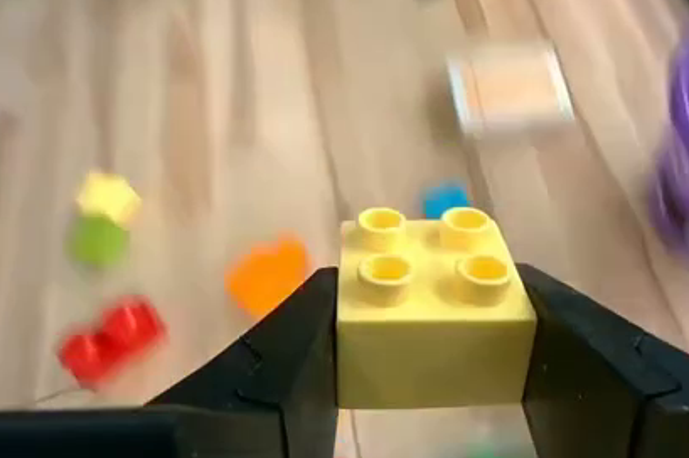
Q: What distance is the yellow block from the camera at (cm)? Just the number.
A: 9
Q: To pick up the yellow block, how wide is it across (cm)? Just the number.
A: 3
